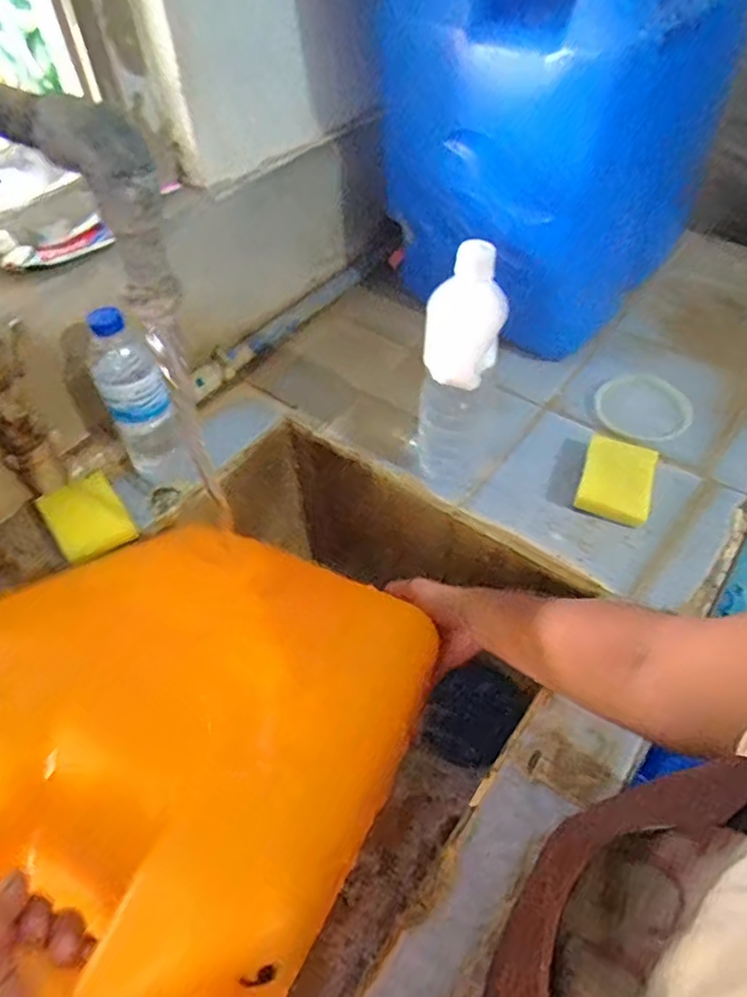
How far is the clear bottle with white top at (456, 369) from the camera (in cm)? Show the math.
Edge pixels: (479, 238), (431, 488)
True size ≈ 25.3 cm
Apparent size = sqrt((479 - 431)^2 + (488 - 238)^2) = 255 px
Focal length ≈ 620 px
Distance = focal length * true size / apparent size = 620 * 25.3 / 255 = 61.5 cm
